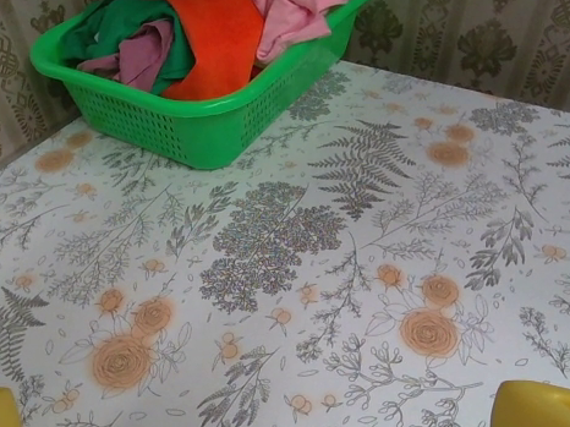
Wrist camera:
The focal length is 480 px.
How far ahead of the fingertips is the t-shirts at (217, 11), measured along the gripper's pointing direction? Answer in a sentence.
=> Looking down the gripper's axis, the fingertips are behind the t-shirts at (217, 11) by 407 mm.
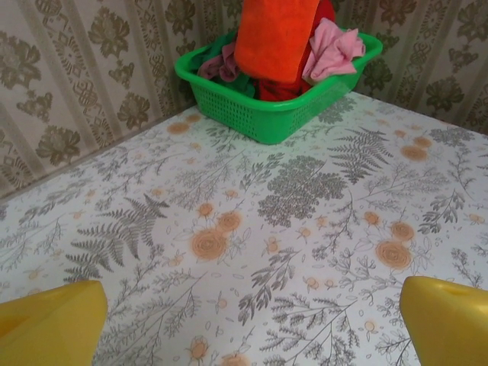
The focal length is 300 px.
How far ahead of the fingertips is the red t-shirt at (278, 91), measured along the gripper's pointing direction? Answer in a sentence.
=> Looking down the gripper's axis, the fingertips are behind the red t-shirt at (278, 91) by 439 mm.
